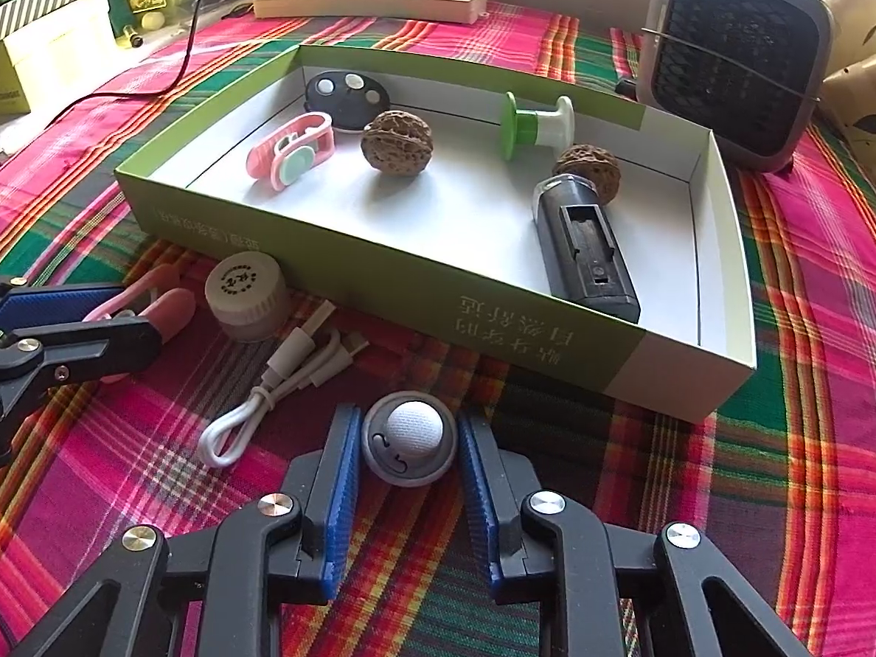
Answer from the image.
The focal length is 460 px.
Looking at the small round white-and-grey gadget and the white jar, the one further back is the white jar.
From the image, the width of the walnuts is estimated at 3.1 cm.
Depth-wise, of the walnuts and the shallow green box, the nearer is the shallow green box.
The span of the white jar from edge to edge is 2.6 cm.
